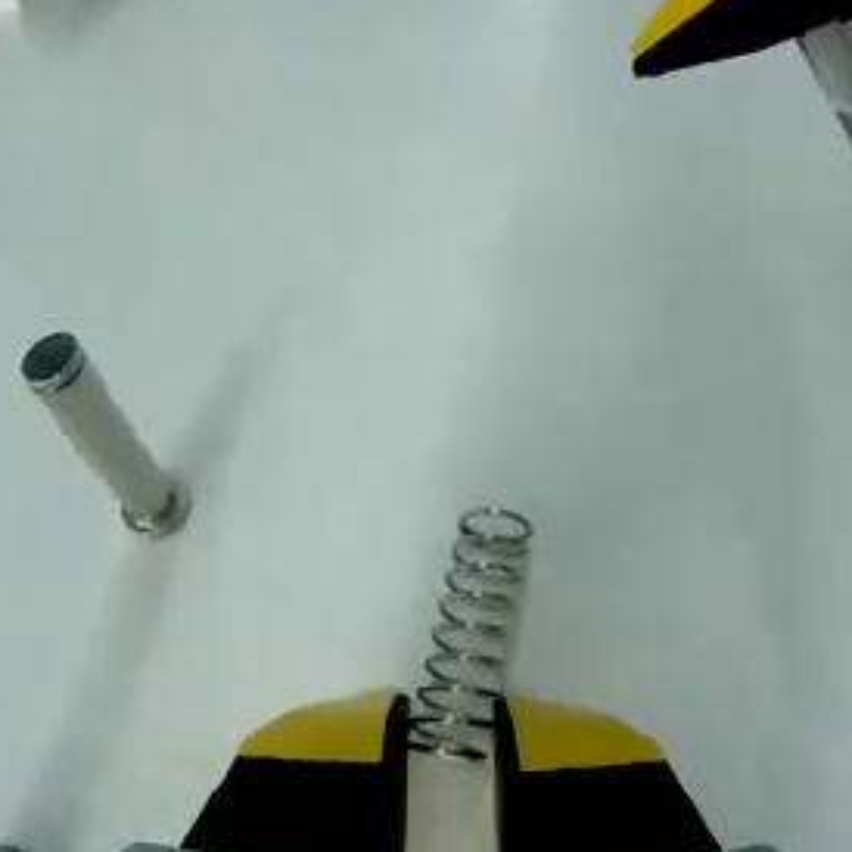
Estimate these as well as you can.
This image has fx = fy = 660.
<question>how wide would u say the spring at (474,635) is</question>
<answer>approximately 1.6 cm</answer>
